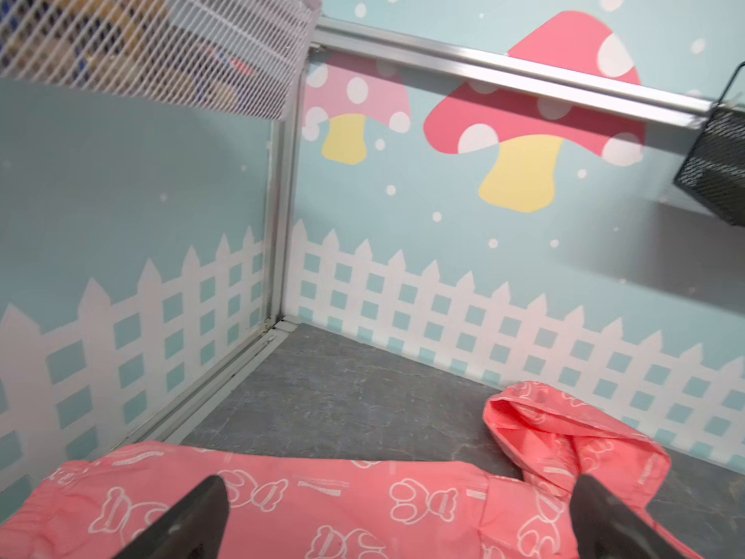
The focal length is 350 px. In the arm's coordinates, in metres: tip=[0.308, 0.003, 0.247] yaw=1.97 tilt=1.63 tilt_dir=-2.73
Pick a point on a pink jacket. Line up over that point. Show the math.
Pink jacket: at (325, 536)
Going straight down, the gripper lands: below the image
Offset right in the image: about -0.011 m
Offset up in the image: about 0.136 m
Image right, in the arm's axes = (cos(yaw), sin(yaw)) = (cos(1.97), sin(1.97)) = (-0.389, 0.921)
Image up, in the arm's axes = (-sin(yaw), cos(yaw)) = (-0.921, -0.389)
Move = offset right * image right + offset up * image up = -0.011 * (-0.389, 0.921) + 0.136 * (-0.921, -0.389) = (-0.121, -0.063) m
New position = tip + move = (0.308, 0.003) + (-0.121, -0.063) = (0.187, -0.060) m
Length of the move = sqrt((-0.121)^2 + (-0.063)^2) = 0.136 m
Lined up before moving (within 0.02 m)? 0.136 >= 0.02, so no
